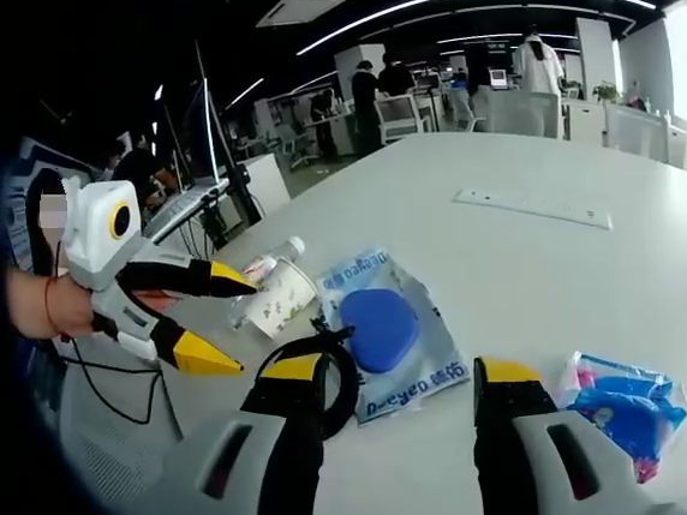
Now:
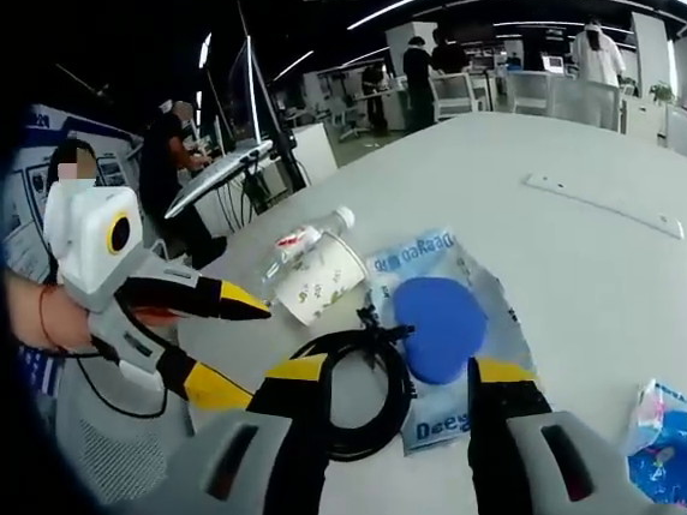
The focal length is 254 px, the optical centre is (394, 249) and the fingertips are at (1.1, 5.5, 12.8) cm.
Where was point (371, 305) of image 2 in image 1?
[322, 315]
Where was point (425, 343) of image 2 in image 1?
[367, 341]
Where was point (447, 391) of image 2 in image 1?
[387, 377]
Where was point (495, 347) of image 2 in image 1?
[425, 339]
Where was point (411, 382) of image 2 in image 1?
[359, 372]
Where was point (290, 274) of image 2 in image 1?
[254, 296]
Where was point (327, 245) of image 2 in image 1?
[283, 270]
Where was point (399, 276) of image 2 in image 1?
[343, 291]
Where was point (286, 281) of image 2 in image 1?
[252, 302]
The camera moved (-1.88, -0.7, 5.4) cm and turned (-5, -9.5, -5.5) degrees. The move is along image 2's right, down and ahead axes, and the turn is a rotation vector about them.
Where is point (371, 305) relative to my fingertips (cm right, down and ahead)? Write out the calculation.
In image 1: (322, 315)
Lens distortion: too large to triangulate
Depth: about 22.1 cm
Right of the camera = (x - centre x) * depth / focal length = (371 - 394) * 22.1 / 254 = -2.0 cm
Down from the camera = (y - centre y) * depth / focal length = (305 - 249) * 22.1 / 254 = 4.9 cm
Offset = (right, down, depth) - fingertips = (-2.0, 4.9, 22.1) - (1.1, 5.5, 12.8) = (-3.1, -0.6, 9.3) cm
If I closed now, would that point be between the fingertips? no
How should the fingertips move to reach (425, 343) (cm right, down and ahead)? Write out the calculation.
In image 1: (367, 341)
Lens distortion: small
Without the rotation = (367, 341) rotated by (5, 9.5, 5.5) degrees = (402, 315)
Shift in y = 315 - 343 = -28 px
Pixels from centre = 315 - 249 = 66 px
Depth = (focal length * move down - pixels from centre * move ahead) / shift = (254 * (-0.7) - 66 * 5.4) / (-28) = (-177.8 - 356.4) / (-28) = -534.2 / (-28) = 19.1 cm
Right of the camera: about 2.5 cm
Down from the camera: about 7.5 cm
Offset = (right, down, depth) - fingertips = (2.5, 7.5, 19.1) - (1.1, 5.5, 12.8) = (1.4, 2.0, 6.3) cm
If I closed now, would that point be between the fingertips? no
